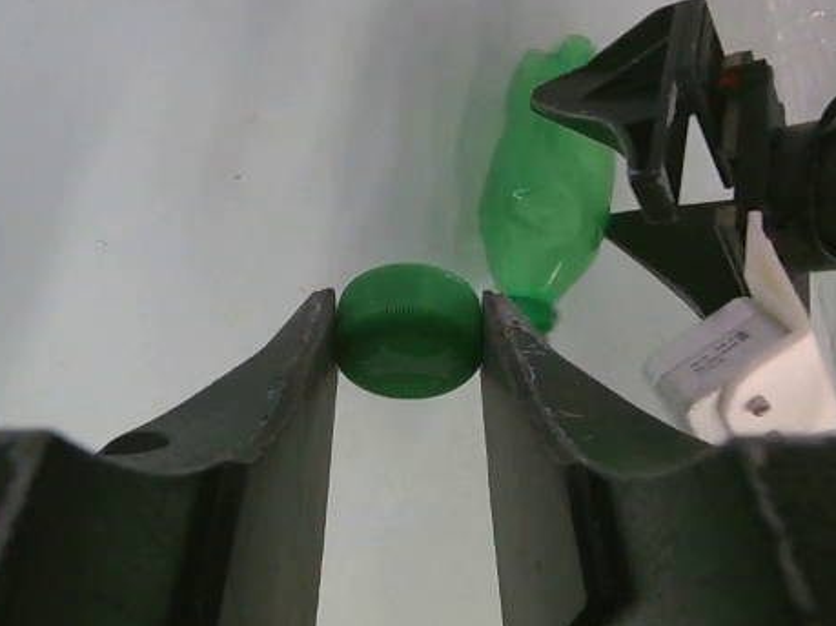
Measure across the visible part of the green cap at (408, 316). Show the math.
Actual size: about 2.7 cm
Edge pixels: (408, 264), (408, 397)
Size in pixels = 397 - 264 = 133 px
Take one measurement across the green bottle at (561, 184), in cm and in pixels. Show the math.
Actual size: about 6.0 cm
Edge pixels: (490, 167), (610, 197)
Size in pixels = sqrt((610 - 490)^2 + (197 - 167)^2) = 124 px
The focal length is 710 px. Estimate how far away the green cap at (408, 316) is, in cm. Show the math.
Depth = focal length * actual size / size in pixels = 710 * 2.7 / 133 = 14.4 cm
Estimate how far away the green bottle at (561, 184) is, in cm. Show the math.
Depth = focal length * actual size / size in pixels = 710 * 6.0 / 124 = 34.4 cm
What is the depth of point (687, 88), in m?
0.250
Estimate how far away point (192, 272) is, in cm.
28.0
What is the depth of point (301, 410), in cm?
9.8
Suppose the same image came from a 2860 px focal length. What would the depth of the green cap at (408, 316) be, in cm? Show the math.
Depth = focal length * actual size / size in pixels = 2860 * 2.7 / 133 = 58.1 cm
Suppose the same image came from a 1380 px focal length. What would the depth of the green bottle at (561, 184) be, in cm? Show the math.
Depth = focal length * actual size / size in pixels = 1380 * 6.0 / 124 = 66.8 cm
